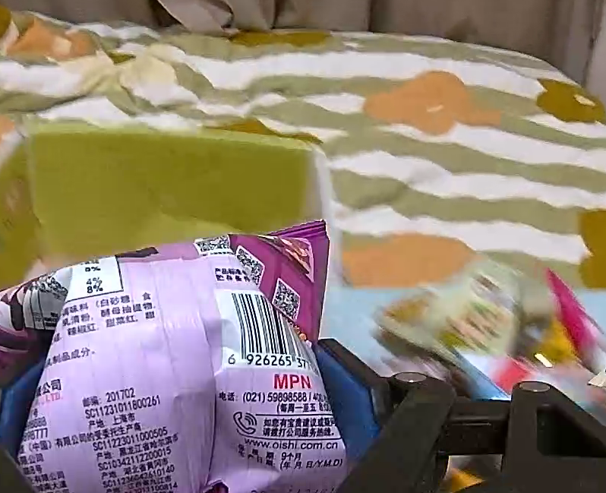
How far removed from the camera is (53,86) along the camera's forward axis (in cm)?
100.5

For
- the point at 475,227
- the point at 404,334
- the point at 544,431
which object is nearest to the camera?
the point at 544,431

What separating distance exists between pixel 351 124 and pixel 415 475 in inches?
38.05

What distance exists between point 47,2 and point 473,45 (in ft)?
3.781

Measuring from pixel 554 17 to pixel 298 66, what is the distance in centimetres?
81.1

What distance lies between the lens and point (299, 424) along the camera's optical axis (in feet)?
0.371

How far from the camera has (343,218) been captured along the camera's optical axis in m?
0.826

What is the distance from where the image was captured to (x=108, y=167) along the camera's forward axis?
430 millimetres

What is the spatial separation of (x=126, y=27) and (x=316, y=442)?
1.418 m

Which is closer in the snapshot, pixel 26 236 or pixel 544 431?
pixel 544 431

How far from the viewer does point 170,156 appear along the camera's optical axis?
0.430 metres

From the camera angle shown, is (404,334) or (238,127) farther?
(238,127)

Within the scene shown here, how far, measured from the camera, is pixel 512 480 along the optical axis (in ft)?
0.231

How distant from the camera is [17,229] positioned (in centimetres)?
41.1

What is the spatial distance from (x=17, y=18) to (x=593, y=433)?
129.4cm

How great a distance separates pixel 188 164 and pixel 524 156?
74.6 centimetres

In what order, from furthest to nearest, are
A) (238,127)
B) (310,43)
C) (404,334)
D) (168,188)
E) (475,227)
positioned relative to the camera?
1. (310,43)
2. (238,127)
3. (475,227)
4. (168,188)
5. (404,334)

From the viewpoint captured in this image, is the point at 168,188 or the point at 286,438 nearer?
the point at 286,438

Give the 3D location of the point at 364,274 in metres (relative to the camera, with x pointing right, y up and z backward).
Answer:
(0.083, -0.037, -0.751)

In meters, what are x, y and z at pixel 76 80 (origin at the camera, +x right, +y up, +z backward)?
(-0.441, 0.332, -1.020)

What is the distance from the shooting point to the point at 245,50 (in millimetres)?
1180

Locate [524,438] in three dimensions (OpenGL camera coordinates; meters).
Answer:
(0.037, -0.030, -0.082)

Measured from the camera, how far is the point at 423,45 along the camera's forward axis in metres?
1.273
